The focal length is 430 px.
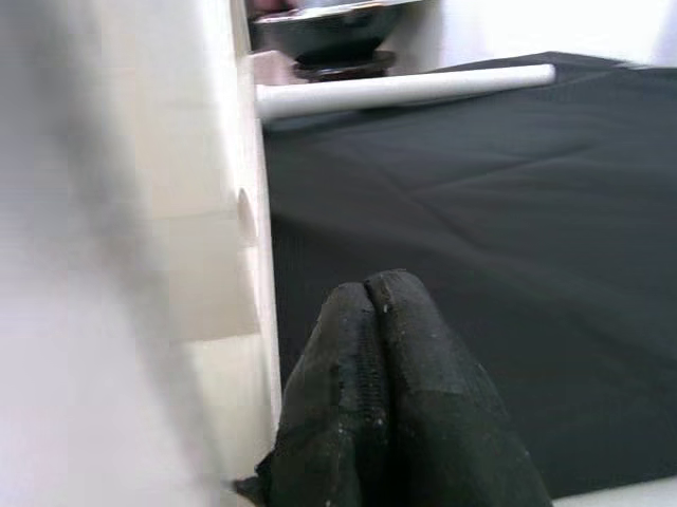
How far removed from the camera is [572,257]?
256mm

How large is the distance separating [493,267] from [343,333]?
8.05 inches

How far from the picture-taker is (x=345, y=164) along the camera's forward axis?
405 millimetres

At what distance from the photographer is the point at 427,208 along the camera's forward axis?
322 mm

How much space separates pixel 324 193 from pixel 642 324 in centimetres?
23.2

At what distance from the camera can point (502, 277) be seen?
0.245 meters

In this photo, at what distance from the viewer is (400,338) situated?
0.225 ft

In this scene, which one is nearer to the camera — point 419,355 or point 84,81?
point 419,355

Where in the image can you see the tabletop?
(200, 211)

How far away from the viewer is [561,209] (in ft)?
1.004

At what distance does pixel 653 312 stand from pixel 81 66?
0.825 feet

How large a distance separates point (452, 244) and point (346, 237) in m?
0.070

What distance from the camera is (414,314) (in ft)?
0.237

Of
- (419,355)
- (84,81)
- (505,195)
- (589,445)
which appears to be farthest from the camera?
(505,195)

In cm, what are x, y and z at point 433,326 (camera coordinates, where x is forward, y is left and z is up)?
(7.1, -1.5, -1.2)

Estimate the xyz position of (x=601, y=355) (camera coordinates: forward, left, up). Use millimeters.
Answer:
(194, -117, -47)

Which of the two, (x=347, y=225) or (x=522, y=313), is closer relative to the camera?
(x=522, y=313)

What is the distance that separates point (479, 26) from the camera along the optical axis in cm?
93.4
